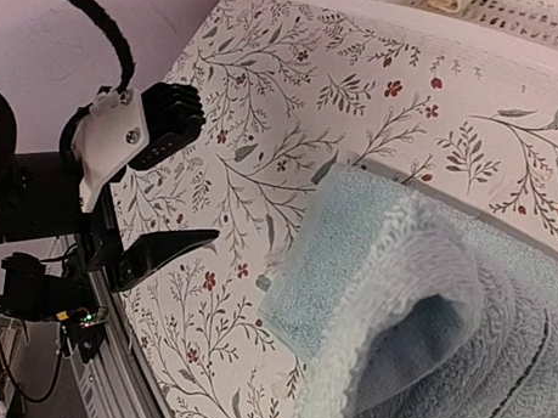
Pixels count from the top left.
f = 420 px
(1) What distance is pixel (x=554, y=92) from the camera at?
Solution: Roughly 23.9 cm.
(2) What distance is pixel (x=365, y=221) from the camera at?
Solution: Roughly 29.8 cm.
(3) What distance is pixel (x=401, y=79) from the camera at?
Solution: Roughly 32.8 cm.
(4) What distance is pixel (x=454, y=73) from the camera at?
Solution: Roughly 29.7 cm.
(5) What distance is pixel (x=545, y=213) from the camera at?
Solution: Roughly 22.4 cm.
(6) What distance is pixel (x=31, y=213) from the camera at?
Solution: Roughly 22.2 cm.
